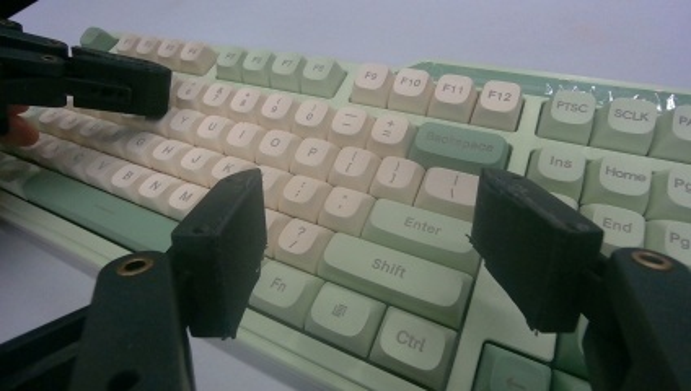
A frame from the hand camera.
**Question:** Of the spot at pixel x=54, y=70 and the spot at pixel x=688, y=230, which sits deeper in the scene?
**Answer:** the spot at pixel x=54, y=70

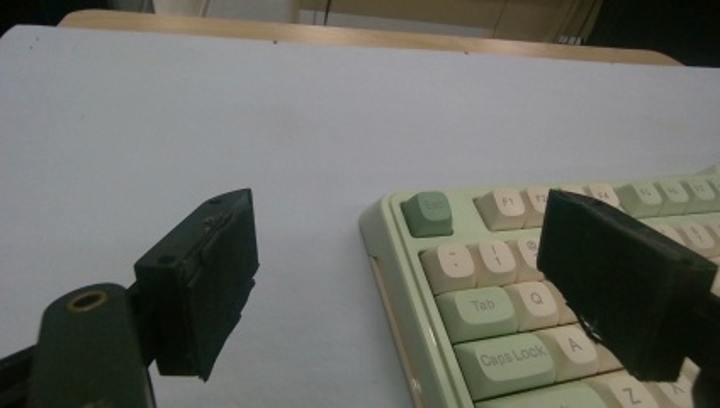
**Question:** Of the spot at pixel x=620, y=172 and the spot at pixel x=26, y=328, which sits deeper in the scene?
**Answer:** the spot at pixel x=620, y=172

